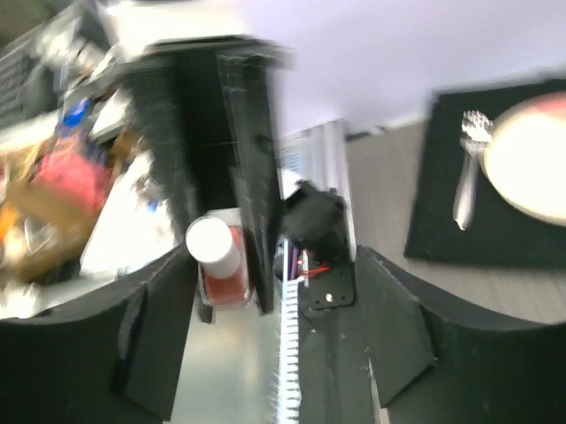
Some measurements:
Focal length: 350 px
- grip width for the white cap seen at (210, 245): 1.5 centimeters.
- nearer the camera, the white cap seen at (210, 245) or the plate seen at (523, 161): The white cap.
